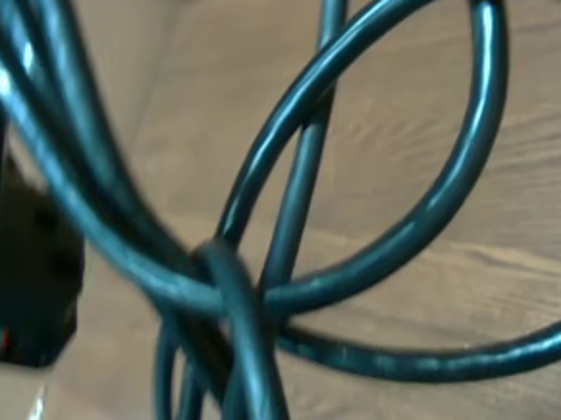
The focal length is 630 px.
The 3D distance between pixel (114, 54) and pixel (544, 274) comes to 83.1cm.
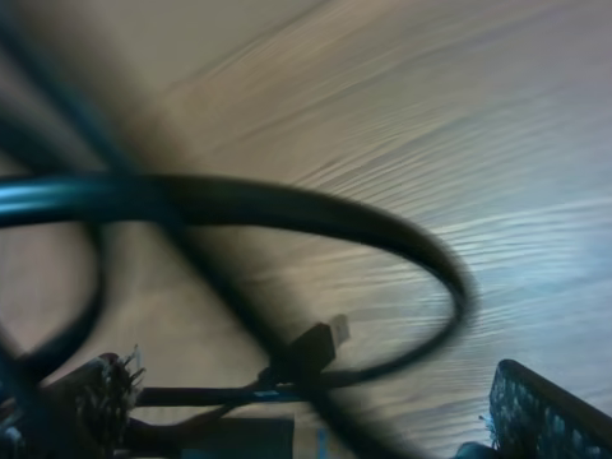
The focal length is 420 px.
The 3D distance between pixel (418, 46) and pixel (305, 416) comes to 45.8cm.
